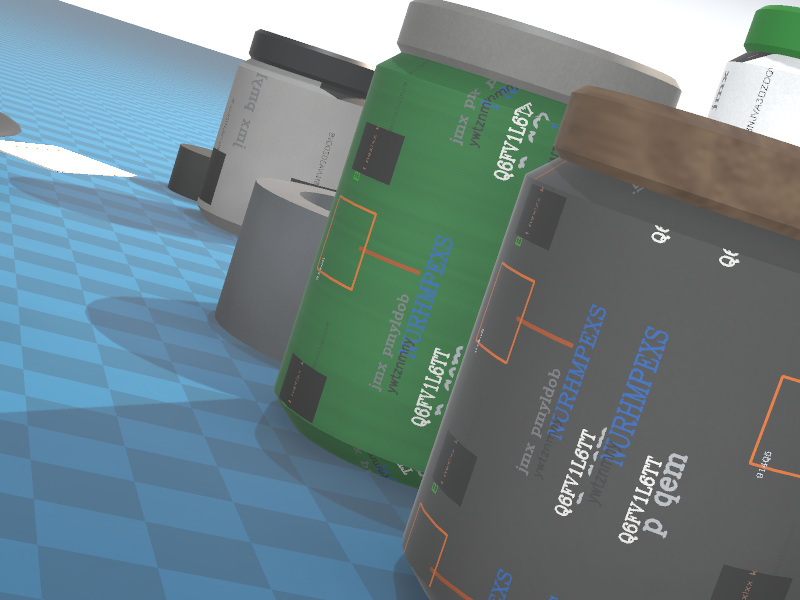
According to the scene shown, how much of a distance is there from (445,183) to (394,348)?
4.2 centimetres

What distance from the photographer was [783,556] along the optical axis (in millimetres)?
243

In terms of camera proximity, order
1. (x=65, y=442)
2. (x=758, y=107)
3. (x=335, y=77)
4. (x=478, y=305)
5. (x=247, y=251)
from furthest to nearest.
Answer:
(x=335, y=77) > (x=247, y=251) > (x=758, y=107) > (x=478, y=305) > (x=65, y=442)

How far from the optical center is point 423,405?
33.8 centimetres

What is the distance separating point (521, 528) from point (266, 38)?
1.501 feet

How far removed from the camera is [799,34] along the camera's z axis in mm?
414

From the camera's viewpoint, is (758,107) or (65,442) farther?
(758,107)

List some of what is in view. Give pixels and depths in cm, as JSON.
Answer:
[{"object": "jar", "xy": [283, 124], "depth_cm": 65.7}]

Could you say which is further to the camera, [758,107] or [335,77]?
[335,77]

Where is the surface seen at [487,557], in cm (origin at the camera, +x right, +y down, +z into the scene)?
(1.6, 4.7, 25.2)

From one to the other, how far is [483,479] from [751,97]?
0.693 feet

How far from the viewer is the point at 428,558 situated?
265 millimetres

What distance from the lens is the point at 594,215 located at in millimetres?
244

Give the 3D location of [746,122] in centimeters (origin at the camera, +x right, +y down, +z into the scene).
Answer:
(10.5, -5.4, 42.1)

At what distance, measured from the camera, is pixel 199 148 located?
0.776 meters

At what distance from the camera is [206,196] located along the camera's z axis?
680 millimetres

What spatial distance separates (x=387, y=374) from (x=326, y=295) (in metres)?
0.028

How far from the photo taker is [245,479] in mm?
310
